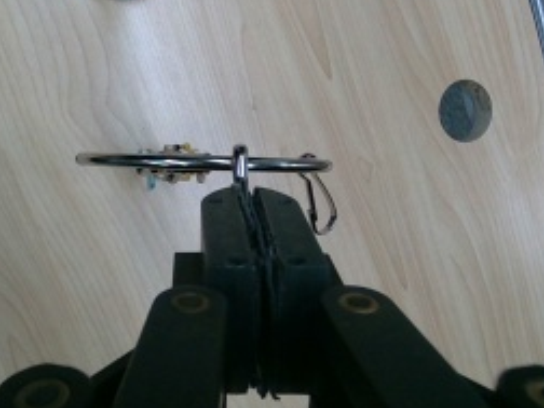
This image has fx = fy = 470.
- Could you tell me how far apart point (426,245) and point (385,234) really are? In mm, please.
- Straight line: 39 mm.
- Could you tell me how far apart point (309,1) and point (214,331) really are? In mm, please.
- Straight line: 327 mm.
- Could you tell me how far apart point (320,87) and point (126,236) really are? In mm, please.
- Straight line: 177 mm.
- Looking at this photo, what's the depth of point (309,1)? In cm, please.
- It's 34.5 cm away.
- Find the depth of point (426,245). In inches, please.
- It's roughly 15.7 in from the lens.
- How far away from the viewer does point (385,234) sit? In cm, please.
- I'd say 38.3 cm.
